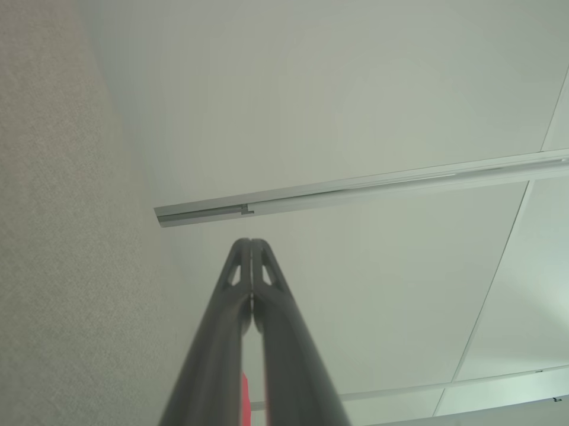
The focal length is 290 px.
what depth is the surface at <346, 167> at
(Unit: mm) 732 millimeters from the camera.
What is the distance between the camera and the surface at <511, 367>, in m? The depth is 1.285 meters.
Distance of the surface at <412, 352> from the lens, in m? About 1.150 meters from the camera.
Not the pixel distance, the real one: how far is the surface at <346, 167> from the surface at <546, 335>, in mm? Close to 1164 millimeters.
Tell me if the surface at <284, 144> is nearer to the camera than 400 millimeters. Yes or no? no
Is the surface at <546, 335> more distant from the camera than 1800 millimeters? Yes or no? no
